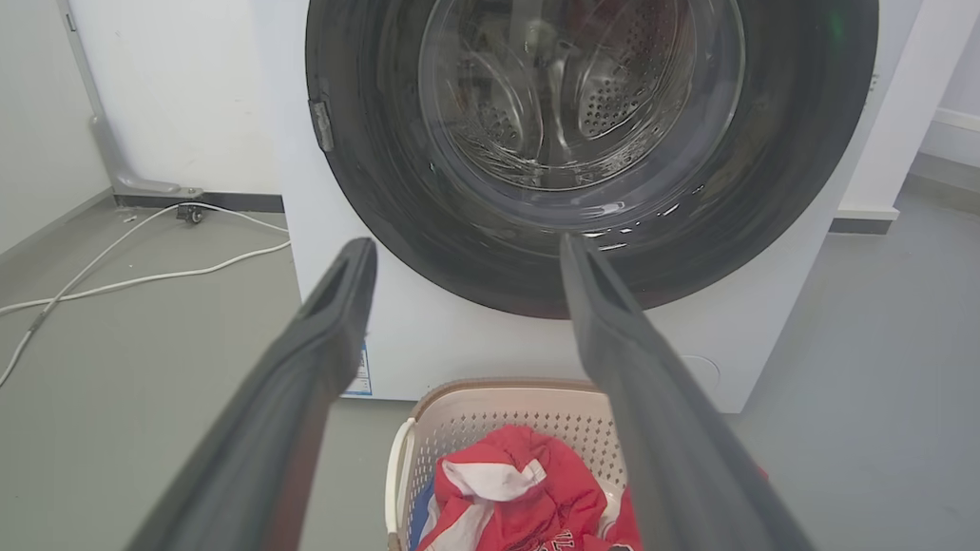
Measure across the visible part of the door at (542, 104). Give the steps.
True span: about 48.9 cm
Endpoints: (308, 104), (863, 104)
Span in pixels = 863 - 308 = 555 px
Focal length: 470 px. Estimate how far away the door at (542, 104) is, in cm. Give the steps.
Distance from the camera = focal length * true span / span in pixels = 470 * 48.9 / 555 = 41.4 cm
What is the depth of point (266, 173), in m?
1.139
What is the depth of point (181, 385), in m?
0.719
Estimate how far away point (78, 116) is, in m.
1.025
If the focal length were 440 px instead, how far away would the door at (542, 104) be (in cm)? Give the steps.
Distance from the camera = focal length * true span / span in pixels = 440 * 48.9 / 555 = 38.8 cm
